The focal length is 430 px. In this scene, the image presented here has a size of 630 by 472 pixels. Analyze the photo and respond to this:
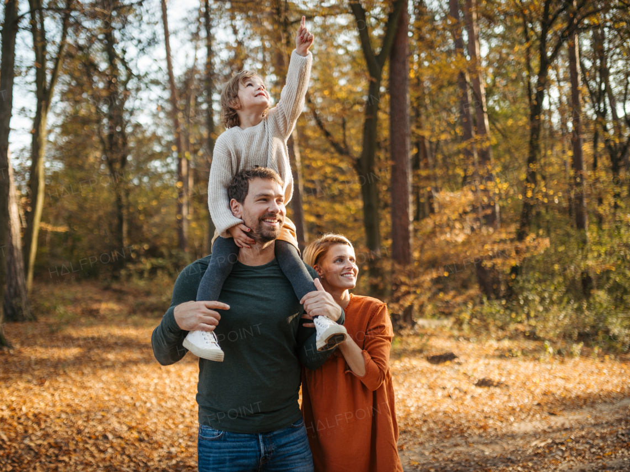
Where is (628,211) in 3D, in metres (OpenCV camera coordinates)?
(8.48, -0.67, 11.84)

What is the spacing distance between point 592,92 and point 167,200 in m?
16.0

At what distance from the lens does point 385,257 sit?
10.1 m

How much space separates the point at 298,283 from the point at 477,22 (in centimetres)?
1316

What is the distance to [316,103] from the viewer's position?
394 inches

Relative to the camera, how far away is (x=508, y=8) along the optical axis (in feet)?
35.2

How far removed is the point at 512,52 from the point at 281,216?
13690 millimetres

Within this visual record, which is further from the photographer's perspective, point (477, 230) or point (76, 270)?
point (76, 270)

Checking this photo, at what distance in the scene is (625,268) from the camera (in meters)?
10.5

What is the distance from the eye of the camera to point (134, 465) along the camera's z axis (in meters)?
4.28

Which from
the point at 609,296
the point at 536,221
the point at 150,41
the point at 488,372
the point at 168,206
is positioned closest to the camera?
the point at 488,372

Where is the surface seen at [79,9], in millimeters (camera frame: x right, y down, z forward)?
(-3726, -3584, 6611)

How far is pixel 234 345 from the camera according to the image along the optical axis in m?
1.90

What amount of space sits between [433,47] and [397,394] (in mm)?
7798

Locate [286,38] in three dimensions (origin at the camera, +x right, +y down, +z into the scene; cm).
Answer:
(-59, -402, 867)

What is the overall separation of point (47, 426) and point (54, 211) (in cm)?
1278

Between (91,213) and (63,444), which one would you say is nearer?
(63,444)

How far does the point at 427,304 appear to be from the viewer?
10.3m

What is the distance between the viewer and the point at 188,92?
43.8 feet

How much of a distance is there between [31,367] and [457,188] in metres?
13.6

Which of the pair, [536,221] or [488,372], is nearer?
[488,372]

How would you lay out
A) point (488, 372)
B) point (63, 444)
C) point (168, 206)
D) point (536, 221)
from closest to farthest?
point (63, 444)
point (488, 372)
point (536, 221)
point (168, 206)

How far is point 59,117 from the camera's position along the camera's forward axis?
49.9 ft
